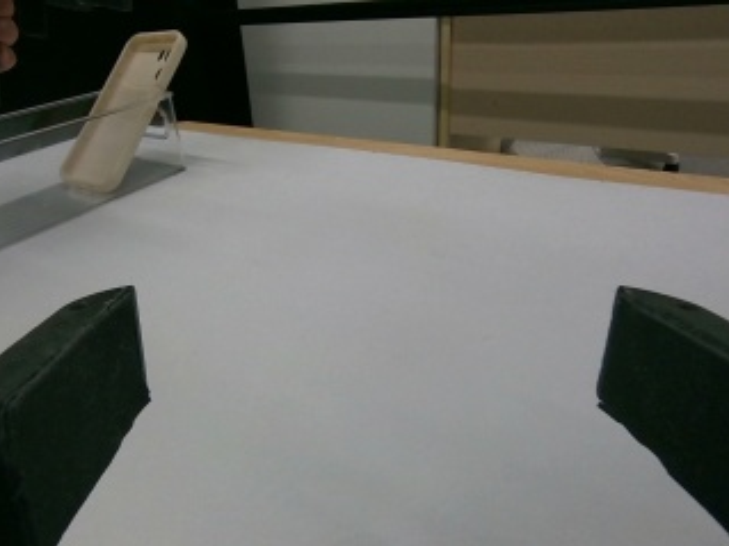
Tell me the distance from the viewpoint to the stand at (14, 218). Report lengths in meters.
0.359 meters
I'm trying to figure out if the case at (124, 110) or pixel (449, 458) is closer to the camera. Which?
Pixel (449, 458)
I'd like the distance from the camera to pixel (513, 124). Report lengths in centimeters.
147.5 centimeters
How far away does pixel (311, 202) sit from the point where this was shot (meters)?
0.395 meters
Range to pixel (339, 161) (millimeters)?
476 millimeters
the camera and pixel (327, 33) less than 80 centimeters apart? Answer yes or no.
No
